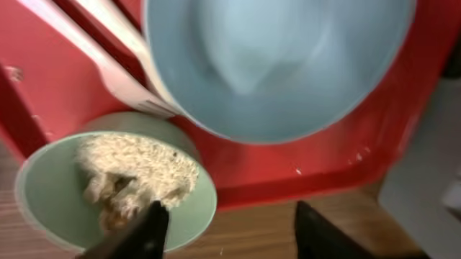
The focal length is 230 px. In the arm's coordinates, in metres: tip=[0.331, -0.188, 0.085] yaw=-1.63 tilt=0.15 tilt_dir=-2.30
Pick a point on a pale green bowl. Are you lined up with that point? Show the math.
Pale green bowl: pixel (58, 211)
Where the gripper would land: (215, 111)
Offset right in the picture ~ -0.104 m
Offset up in the picture ~ -0.046 m
Picture right, in the arm's axes = (cos(yaw), sin(yaw)) = (cos(-1.63), sin(-1.63)) = (-0.059, -0.998)
Picture up, in the arm's axes = (-sin(yaw), cos(yaw)) = (0.998, -0.059)
Move = offset right * picture right + offset up * picture up = -0.104 * (-0.059, -0.998) + (-0.046) * (0.998, -0.059) = (-0.040, 0.107) m
Goal = tip + move = (0.331, -0.188) + (-0.040, 0.107) = (0.291, -0.081) m
Distance to move = sqrt((-0.040)**2 + 0.107**2) = 0.114 m
Lined up (within 0.02 m)? 0.114 >= 0.02, so no
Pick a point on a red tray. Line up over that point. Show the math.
Red tray: pixel (336, 160)
Where the gripper would land: (215, 111)
Offset right in the picture ~ 0.112 m
Offset up in the picture ~ -0.058 m
Picture right, in the arm's axes = (cos(yaw), sin(yaw)) = (cos(-1.63), sin(-1.63)) = (-0.059, -0.998)
Picture up, in the arm's axes = (-sin(yaw), cos(yaw)) = (0.998, -0.059)
Move = offset right * picture right + offset up * picture up = 0.112 * (-0.059, -0.998) + (-0.058) * (0.998, -0.059) = (-0.064, -0.108) m
Goal = tip + move = (0.331, -0.188) + (-0.064, -0.108) = (0.267, -0.296) m
Distance to move = sqrt((-0.064)**2 + (-0.108)**2) = 0.126 m
Lined up before the move (within 0.02 m)? 0.126 >= 0.02, so no
